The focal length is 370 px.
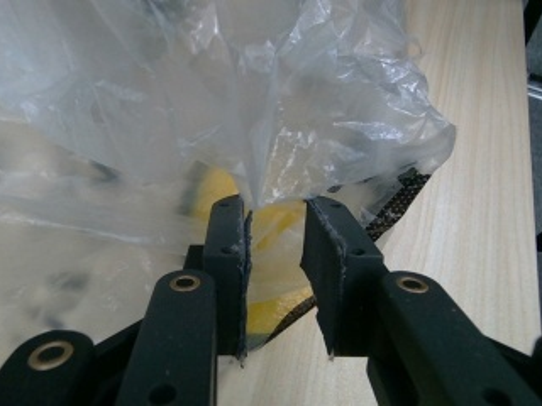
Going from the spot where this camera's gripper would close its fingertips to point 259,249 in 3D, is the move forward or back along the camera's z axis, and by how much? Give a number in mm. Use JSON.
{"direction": "forward", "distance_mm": 18}

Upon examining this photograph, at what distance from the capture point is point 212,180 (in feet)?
0.532

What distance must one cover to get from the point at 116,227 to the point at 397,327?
116 millimetres

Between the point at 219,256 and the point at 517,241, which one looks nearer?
the point at 219,256

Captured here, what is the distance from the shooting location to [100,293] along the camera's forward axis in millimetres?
126

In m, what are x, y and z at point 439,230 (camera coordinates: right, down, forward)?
(0.075, 0.013, 0.171)

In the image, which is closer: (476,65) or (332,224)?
(332,224)

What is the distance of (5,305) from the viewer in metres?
0.116

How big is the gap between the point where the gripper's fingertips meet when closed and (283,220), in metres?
0.016

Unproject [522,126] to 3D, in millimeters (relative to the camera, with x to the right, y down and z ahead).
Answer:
(136, -42, 208)

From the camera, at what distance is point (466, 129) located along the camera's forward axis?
0.658ft

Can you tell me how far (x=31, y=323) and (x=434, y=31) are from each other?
0.852ft

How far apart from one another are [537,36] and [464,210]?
59.09 inches

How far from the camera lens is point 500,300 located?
160 millimetres

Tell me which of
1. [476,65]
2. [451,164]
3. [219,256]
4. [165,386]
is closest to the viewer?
[165,386]

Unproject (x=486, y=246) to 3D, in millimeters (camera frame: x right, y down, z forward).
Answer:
(96, 19, 171)

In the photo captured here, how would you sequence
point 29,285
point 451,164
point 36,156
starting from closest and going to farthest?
point 29,285, point 36,156, point 451,164

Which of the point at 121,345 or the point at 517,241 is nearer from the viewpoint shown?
the point at 121,345

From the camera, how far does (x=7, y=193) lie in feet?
0.473

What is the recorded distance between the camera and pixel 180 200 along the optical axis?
0.516 feet

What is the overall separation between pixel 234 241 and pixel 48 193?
0.362 ft

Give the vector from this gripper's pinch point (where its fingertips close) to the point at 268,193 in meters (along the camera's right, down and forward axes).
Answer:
(-0.002, -0.010, 0.003)

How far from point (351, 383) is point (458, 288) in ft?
0.204

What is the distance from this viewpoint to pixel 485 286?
0.162 metres

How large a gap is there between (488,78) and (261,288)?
188 millimetres

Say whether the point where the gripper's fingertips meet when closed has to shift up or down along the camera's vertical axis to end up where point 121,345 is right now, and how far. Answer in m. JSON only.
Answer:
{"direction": "down", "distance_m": 0.018}

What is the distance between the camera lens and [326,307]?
0.085 meters
